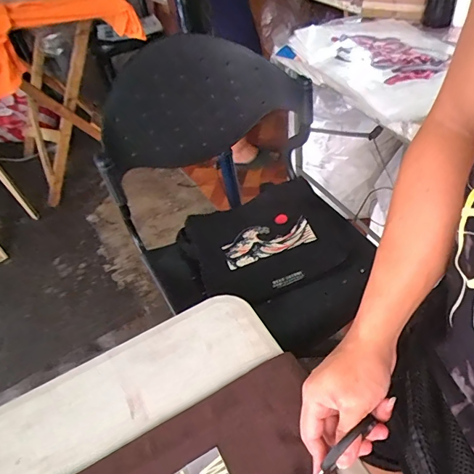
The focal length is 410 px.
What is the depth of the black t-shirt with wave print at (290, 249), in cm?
92.3
